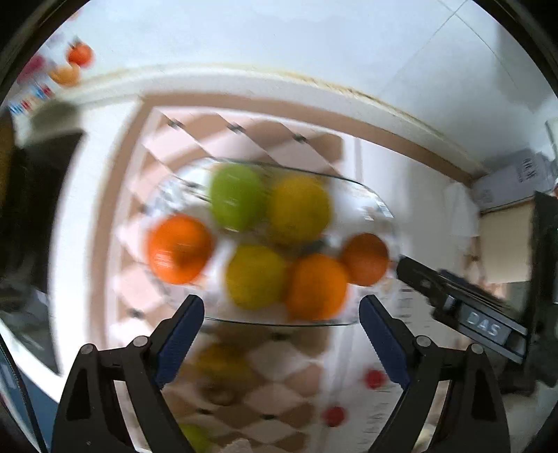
nearer of the smaller yellow fruit seen at column 255, row 277 and the patterned plate seen at column 370, row 198 = smaller yellow fruit
the green apple seen at column 235, row 197 to the spot at pixel column 179, row 333 depth separation (meters) = 0.090
depth to the tangerine seen at column 178, row 249 (meters) = 0.157
the spot at pixel column 292, row 164 distance from viewpoint (meters) = 0.246
camera range to the spot at pixel column 382, row 185 (meters) = 0.266
measured depth of the spot at pixel column 389, row 278 (meters) = 0.220
measured depth of the spot at pixel column 419, row 200 (meters) = 0.277
